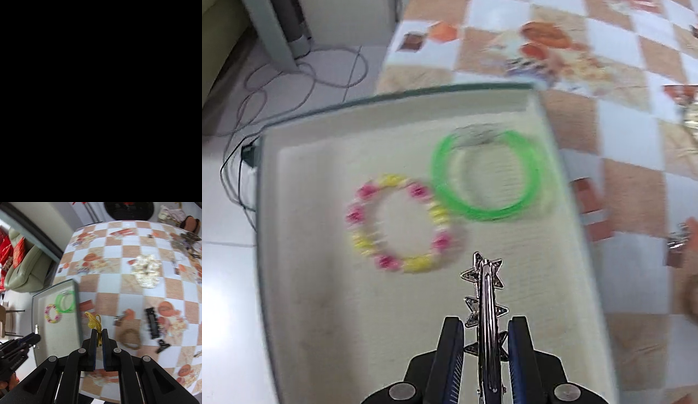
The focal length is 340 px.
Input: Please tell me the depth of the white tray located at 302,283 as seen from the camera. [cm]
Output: 22.0
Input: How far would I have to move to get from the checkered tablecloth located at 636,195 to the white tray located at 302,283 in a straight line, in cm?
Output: 27.5
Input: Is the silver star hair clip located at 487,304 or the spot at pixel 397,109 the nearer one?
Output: silver star hair clip located at 487,304
